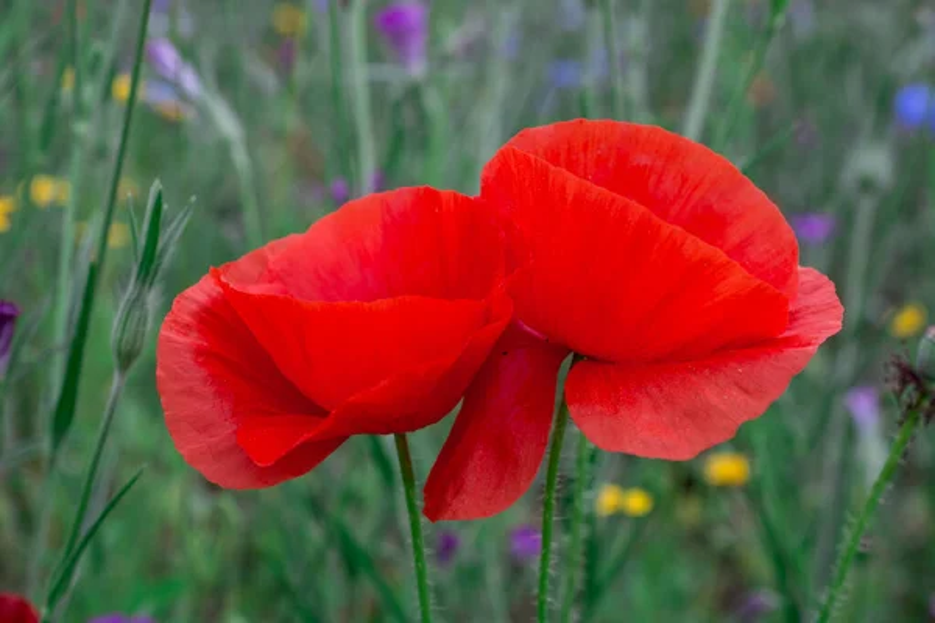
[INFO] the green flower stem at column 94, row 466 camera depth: 33.7cm
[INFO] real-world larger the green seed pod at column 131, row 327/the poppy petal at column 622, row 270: The poppy petal
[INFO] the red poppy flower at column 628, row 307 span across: 6.7cm
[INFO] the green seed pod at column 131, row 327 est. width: 0.7cm
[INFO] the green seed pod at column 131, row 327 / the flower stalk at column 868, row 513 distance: 15.6cm
